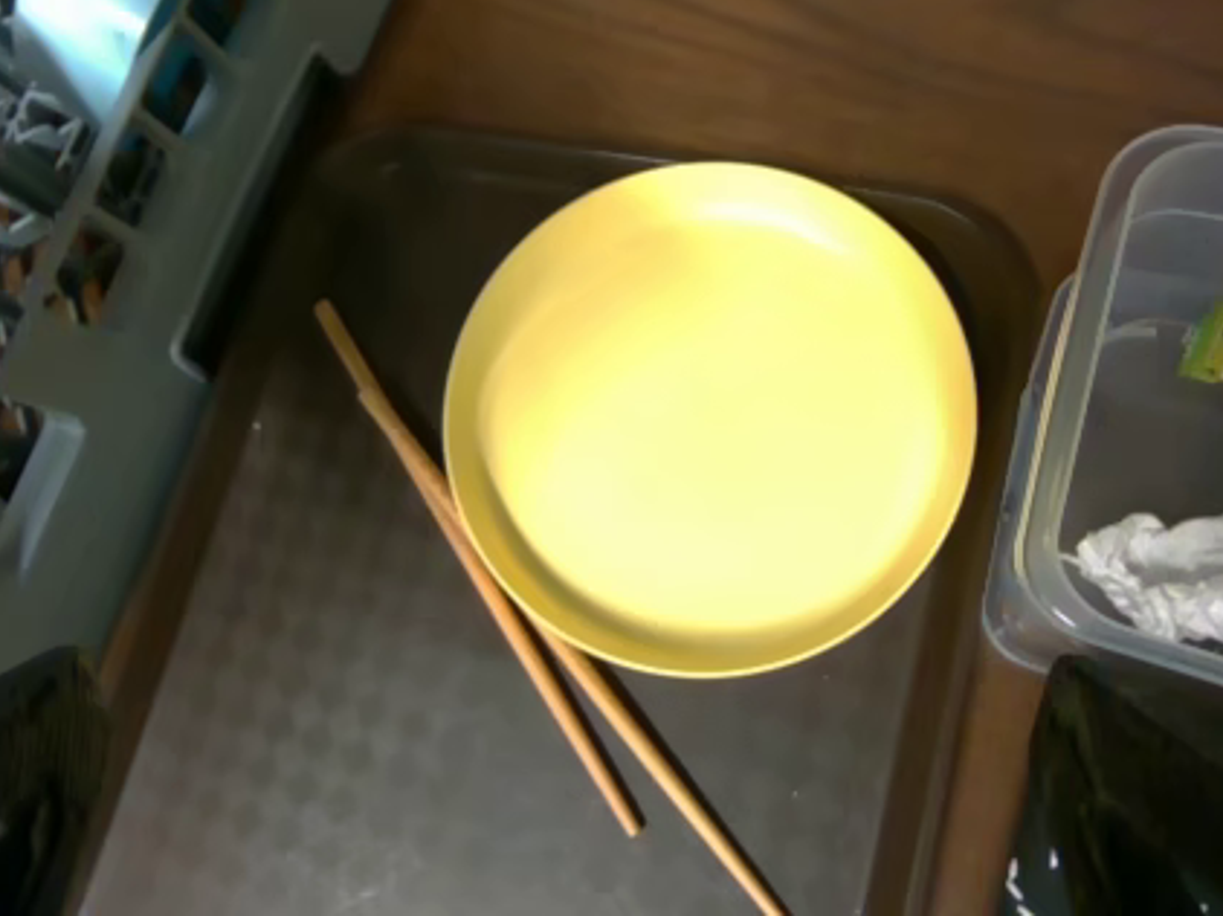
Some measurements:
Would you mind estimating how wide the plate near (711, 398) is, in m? roughly 0.187 m
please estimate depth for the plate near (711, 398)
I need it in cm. roughly 34.9 cm
